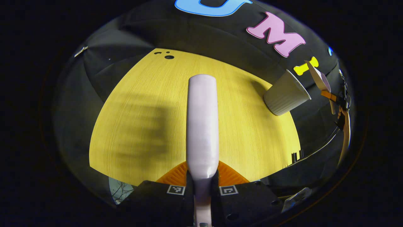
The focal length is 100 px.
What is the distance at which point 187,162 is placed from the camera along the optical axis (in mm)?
104

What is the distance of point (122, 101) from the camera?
0.26 m

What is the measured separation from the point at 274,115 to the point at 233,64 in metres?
0.44

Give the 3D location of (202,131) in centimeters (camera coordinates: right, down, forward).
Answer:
(0.1, 2.0, 10.9)

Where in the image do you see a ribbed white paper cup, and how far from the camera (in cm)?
(286, 93), 36.1 cm

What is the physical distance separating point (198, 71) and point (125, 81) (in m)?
0.33

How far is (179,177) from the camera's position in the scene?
0.09 meters

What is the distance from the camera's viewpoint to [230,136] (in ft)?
1.05

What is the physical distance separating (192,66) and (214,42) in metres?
0.21

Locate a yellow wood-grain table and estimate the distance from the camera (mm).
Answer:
(145,126), 251 mm

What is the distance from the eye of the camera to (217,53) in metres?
0.49

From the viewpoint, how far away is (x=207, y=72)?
1.486 ft

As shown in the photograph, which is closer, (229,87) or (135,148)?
(135,148)

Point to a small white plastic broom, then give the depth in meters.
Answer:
(202, 126), 0.111 meters

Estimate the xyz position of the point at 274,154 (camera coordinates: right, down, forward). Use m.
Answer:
(0.335, 0.202, 0.343)

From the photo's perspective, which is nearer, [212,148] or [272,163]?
[212,148]

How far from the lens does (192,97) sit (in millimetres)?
122

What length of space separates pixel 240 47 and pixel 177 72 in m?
0.39

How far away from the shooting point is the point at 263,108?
18.39 inches

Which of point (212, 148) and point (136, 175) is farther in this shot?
point (136, 175)
